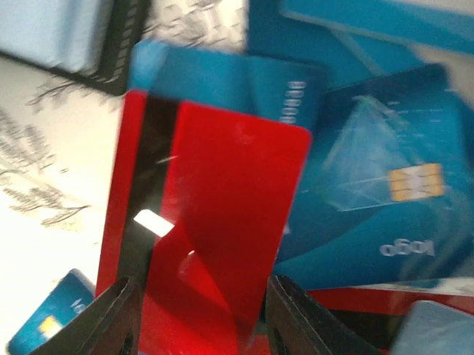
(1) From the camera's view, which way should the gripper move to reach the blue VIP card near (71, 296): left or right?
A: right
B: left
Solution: B
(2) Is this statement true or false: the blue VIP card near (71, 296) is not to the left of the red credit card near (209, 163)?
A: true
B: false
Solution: B
